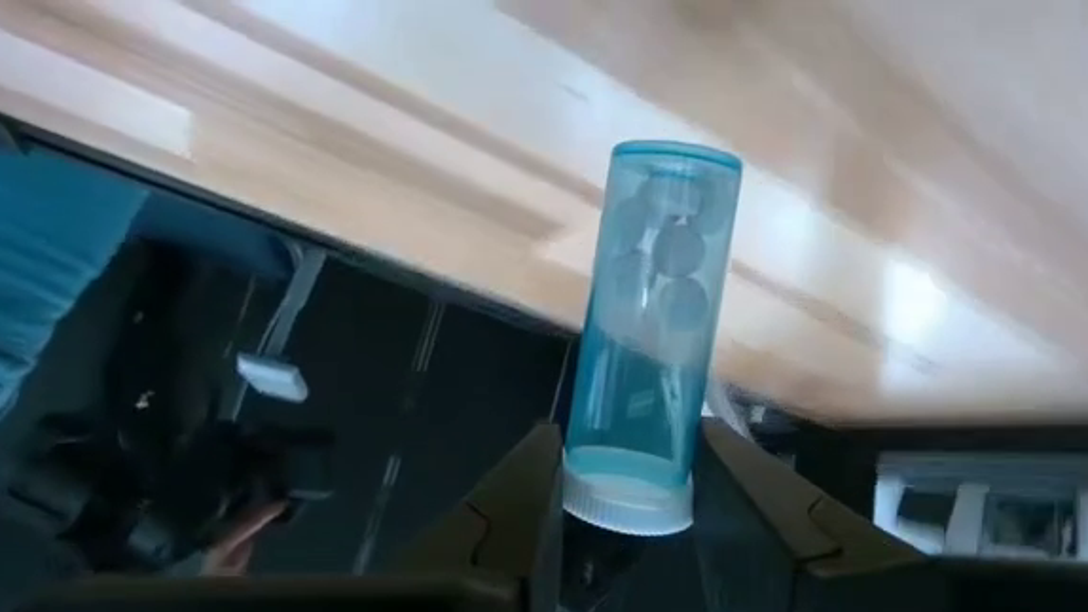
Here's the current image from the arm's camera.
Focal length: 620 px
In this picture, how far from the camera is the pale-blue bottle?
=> approximately 10.2 centimeters
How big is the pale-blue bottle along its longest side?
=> approximately 6.5 centimeters
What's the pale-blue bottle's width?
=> approximately 2.2 centimeters
